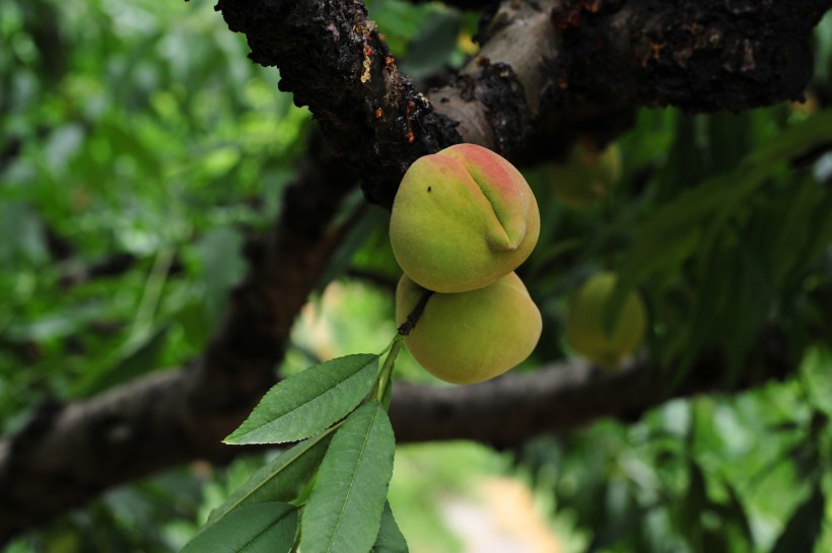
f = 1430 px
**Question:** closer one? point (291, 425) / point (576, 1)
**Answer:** point (291, 425)

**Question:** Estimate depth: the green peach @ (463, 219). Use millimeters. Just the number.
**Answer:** 571

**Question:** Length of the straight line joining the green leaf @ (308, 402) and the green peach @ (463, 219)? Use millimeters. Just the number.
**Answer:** 95

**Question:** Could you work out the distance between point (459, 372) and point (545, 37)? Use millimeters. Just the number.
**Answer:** 186

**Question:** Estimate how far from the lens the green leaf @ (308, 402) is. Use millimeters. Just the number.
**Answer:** 568

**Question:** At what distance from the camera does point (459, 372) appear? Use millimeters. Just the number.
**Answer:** 604

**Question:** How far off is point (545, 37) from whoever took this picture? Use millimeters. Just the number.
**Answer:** 693

